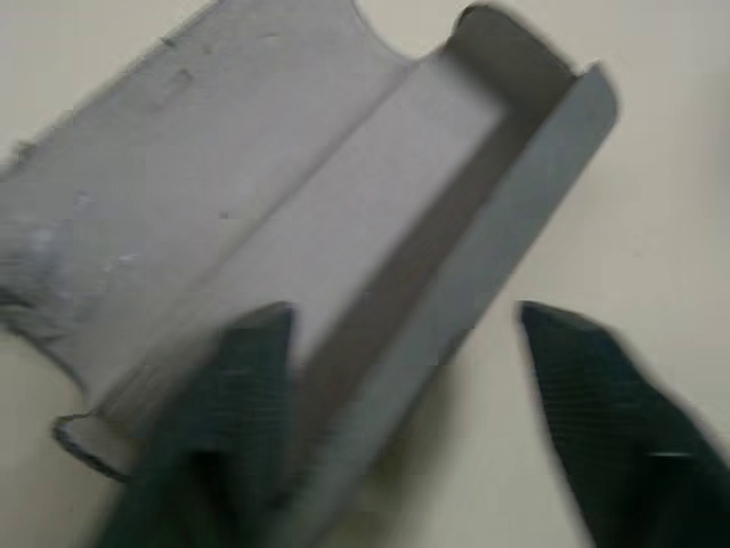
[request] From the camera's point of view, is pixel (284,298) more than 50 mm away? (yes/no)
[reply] yes
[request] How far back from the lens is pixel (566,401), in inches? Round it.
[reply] 3 in.
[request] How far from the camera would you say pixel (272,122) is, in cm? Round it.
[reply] About 13 cm from the camera.
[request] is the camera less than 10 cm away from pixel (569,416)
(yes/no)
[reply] yes
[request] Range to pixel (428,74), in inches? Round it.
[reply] Close to 6 in.
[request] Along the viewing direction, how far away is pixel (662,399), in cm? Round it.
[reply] 7 cm.
